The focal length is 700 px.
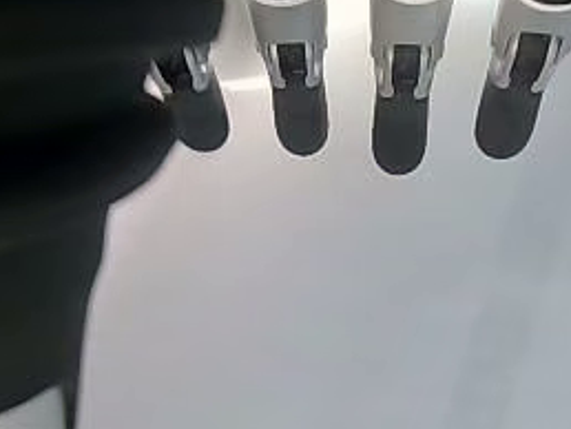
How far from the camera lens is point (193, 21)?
0.072m

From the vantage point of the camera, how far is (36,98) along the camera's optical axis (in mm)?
59

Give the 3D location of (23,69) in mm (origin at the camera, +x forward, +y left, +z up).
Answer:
(56, 20, 11)

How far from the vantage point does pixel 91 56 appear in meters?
0.061

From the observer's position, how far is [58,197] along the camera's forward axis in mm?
62

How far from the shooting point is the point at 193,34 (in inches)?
2.93

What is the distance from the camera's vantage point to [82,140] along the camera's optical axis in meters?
0.064

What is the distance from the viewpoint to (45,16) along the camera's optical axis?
56mm

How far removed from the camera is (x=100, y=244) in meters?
0.074

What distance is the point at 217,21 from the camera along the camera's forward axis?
0.256 ft
